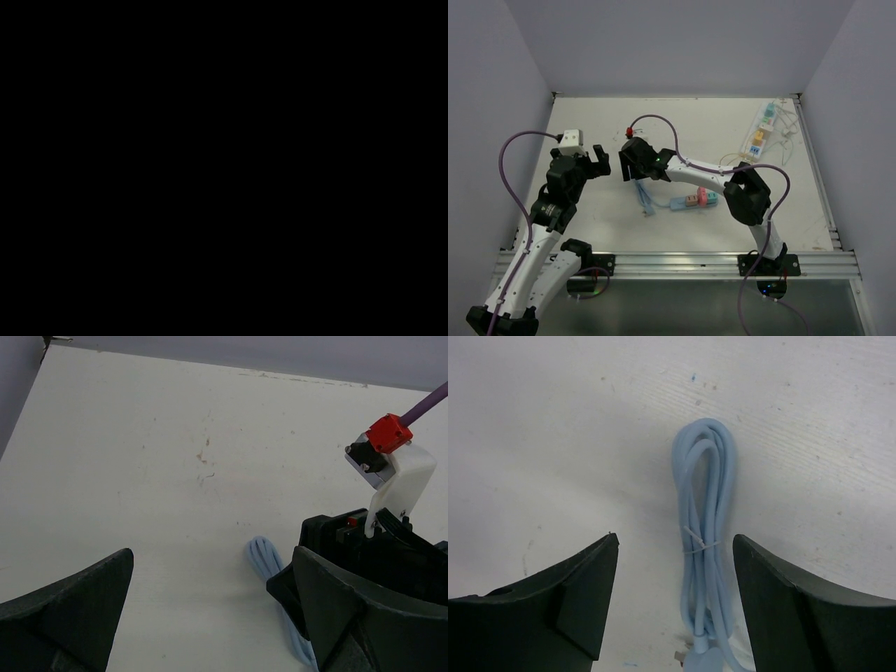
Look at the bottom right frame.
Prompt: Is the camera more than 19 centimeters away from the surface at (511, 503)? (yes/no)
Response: Yes

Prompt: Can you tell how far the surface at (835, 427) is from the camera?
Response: Somewhere near 19.1 centimeters.

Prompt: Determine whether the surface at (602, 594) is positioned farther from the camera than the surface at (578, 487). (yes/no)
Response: No

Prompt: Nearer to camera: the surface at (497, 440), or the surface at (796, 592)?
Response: The surface at (796, 592) sits closer.

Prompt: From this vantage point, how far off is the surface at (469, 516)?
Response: Roughly 29.0 centimeters.

